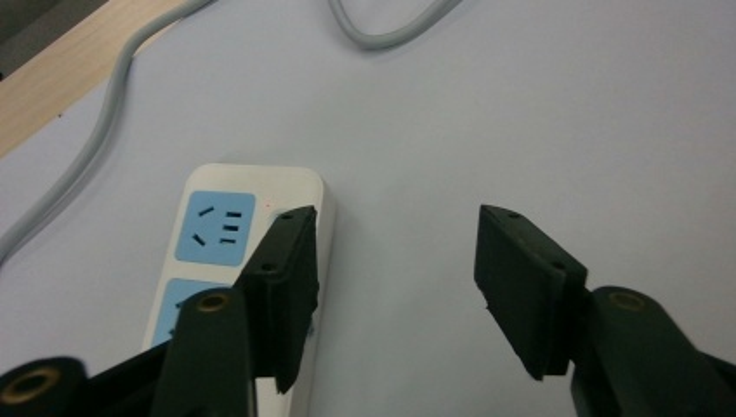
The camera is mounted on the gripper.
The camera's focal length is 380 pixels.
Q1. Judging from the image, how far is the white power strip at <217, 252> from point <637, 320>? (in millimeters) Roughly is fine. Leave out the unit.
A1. 156

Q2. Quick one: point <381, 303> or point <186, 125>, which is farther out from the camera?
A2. point <186, 125>

